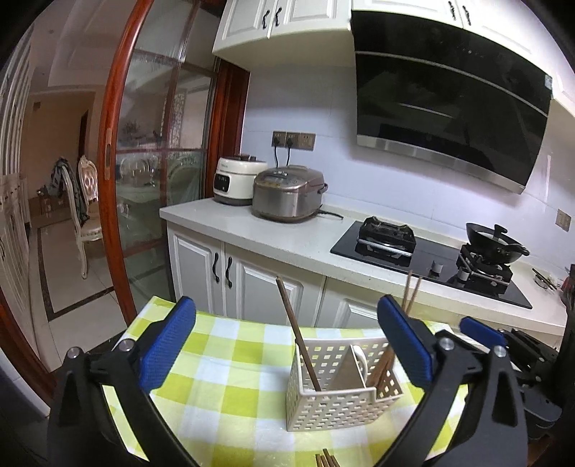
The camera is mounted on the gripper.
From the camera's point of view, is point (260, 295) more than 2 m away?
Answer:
No.
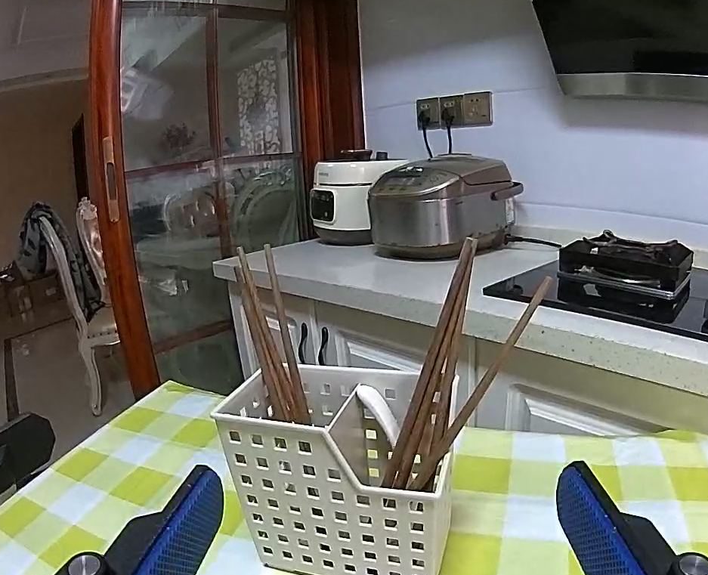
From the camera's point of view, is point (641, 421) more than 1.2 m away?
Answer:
No.
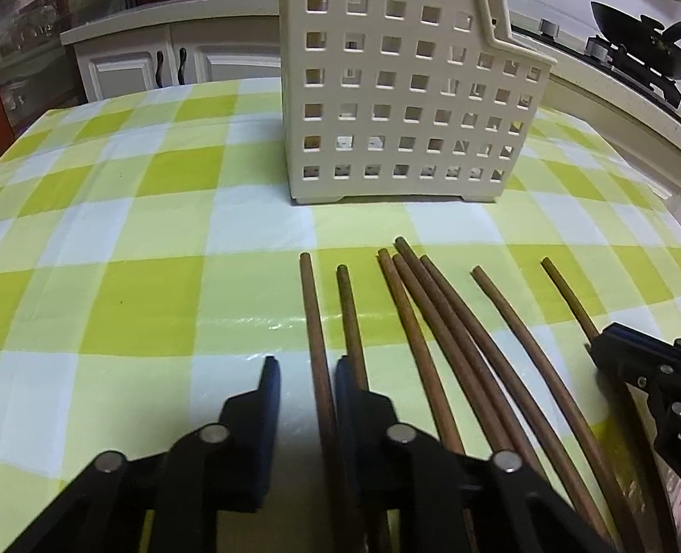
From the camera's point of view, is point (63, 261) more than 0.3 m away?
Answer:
No.
